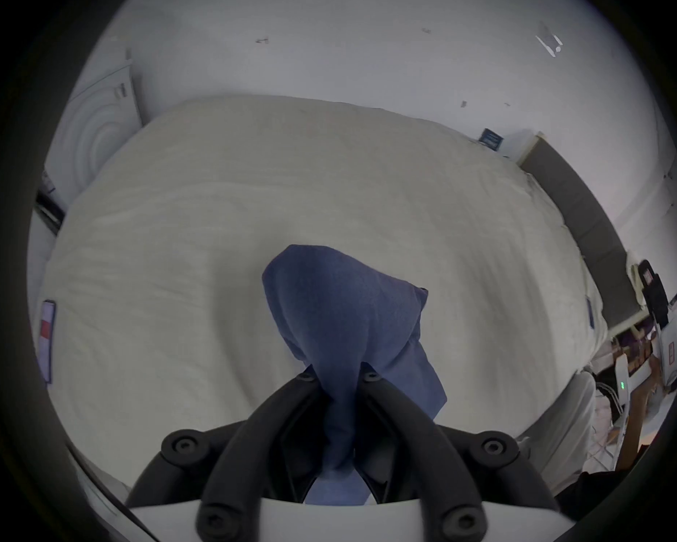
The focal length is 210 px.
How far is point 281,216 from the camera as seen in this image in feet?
0.990

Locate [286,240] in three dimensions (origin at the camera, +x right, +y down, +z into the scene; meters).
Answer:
(-0.074, -0.044, 0.285)

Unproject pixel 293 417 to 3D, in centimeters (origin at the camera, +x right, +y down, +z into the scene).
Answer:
(-1.7, 5.5, 6.3)

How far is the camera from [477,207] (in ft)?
1.473

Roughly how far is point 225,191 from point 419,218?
0.355 m

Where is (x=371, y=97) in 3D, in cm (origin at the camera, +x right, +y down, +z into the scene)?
(14.9, -79.4, 71.9)

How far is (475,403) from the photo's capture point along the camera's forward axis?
222mm

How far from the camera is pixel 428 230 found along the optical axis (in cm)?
35.5

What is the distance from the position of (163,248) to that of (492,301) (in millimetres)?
567

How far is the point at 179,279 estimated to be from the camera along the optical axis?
0.225m

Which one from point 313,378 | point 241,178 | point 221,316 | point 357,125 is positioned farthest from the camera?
point 357,125

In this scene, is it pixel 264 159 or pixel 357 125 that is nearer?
pixel 264 159

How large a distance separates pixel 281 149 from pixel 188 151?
0.227 metres

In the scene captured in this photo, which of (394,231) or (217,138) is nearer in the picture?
(394,231)

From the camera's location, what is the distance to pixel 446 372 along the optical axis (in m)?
0.240

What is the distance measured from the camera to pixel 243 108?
50.7cm

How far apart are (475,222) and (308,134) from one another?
1.534ft

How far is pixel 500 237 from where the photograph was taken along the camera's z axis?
41.4cm

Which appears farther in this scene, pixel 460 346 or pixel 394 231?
pixel 394 231

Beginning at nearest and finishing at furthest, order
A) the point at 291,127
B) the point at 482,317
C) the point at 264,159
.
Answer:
the point at 482,317 → the point at 264,159 → the point at 291,127

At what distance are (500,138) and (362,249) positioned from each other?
4.441 feet

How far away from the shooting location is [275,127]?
44.6 cm

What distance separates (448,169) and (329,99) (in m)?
0.625
